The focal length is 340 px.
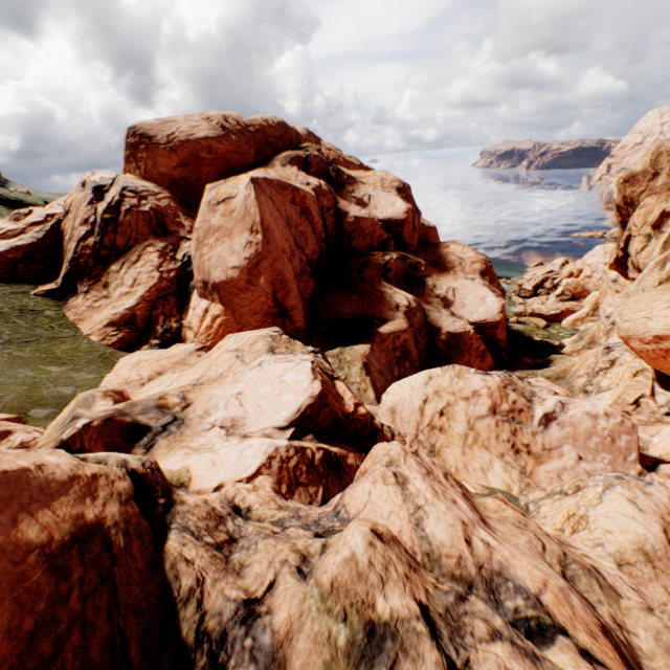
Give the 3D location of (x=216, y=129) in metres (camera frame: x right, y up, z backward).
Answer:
(-11.99, 20.76, -33.81)

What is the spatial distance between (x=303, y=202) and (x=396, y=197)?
53.8 feet

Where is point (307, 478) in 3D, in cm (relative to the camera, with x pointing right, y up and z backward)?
(-89, -461, -1073)

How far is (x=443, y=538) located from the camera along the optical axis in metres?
3.58

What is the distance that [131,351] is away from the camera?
89.8 feet

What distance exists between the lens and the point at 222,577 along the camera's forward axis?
2760mm

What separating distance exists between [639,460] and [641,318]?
36.0 ft

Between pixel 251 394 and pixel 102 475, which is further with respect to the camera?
pixel 251 394

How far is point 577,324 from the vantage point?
167 ft

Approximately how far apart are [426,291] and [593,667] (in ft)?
114

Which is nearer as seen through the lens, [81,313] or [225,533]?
[225,533]

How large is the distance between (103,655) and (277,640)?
111cm

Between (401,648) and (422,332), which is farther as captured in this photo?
(422,332)

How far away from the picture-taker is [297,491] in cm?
1034

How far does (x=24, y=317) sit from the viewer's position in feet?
86.8

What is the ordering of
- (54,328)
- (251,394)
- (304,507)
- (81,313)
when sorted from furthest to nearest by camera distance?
(81,313), (54,328), (251,394), (304,507)

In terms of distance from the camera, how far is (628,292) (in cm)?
2389

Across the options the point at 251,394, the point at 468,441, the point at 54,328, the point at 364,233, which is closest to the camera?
the point at 251,394

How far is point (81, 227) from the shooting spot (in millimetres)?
30156

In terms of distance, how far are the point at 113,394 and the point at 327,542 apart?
51.7 ft

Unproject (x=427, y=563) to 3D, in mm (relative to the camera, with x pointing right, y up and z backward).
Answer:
(952, -2350, -3441)

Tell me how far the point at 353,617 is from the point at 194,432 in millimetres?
11912

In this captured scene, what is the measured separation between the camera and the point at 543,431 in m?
16.4
